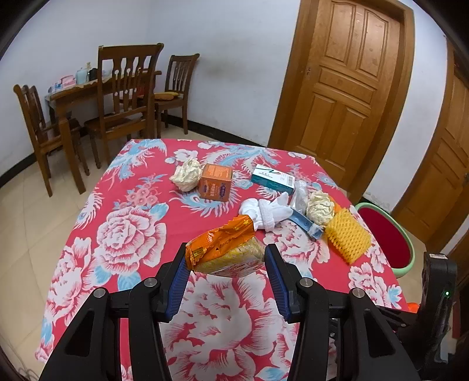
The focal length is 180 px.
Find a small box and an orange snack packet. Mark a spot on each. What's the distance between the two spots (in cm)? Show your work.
Small box: at (215, 180), depth ≈ 28.3 cm
Orange snack packet: at (214, 243), depth ≈ 10.1 cm
Difference across the image ≈ 5.8 cm
Depth difference = 28.3 - 10.1 = 18.2 cm
Straight-line distance = sqrt(difference across the image^2 + depth difference^2) = sqrt(5.8^2 + 18.2^2) = 19.1 cm
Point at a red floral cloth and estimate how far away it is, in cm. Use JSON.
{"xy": [228, 331], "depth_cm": 15.6}
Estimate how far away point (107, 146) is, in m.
0.893
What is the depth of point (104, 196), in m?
0.269
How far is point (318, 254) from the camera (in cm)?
25.1
